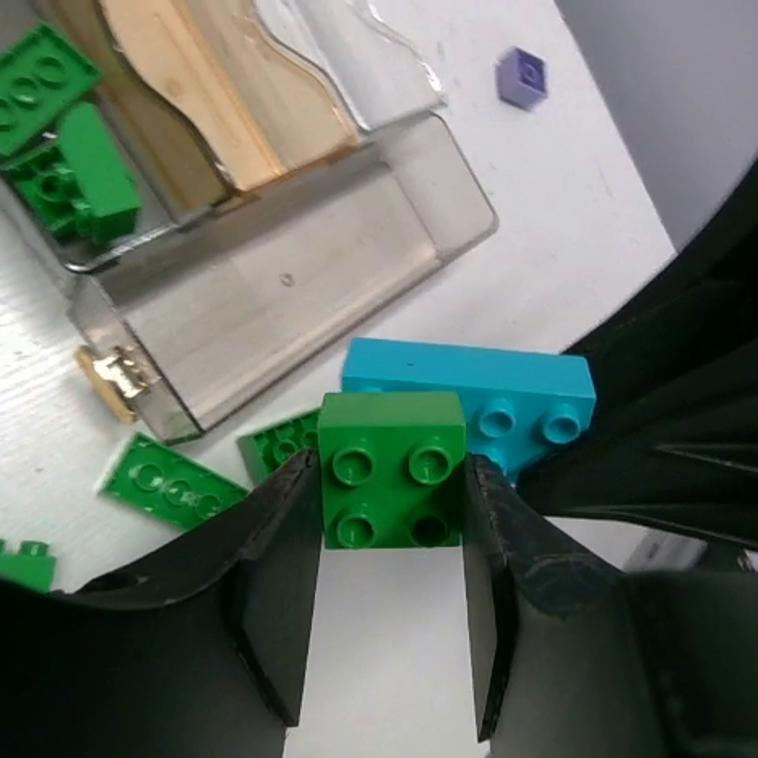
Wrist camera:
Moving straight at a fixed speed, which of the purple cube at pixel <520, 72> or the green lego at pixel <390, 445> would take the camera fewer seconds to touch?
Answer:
the green lego
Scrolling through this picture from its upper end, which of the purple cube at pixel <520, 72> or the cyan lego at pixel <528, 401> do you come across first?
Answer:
the purple cube
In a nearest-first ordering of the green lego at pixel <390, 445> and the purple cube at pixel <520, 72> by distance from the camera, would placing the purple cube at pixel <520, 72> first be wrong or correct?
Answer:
wrong
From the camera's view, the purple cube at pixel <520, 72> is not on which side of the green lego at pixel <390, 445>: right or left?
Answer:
left
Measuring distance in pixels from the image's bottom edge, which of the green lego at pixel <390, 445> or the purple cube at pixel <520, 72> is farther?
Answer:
the purple cube
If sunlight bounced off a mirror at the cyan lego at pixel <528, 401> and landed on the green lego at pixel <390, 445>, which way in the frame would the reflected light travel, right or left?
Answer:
left
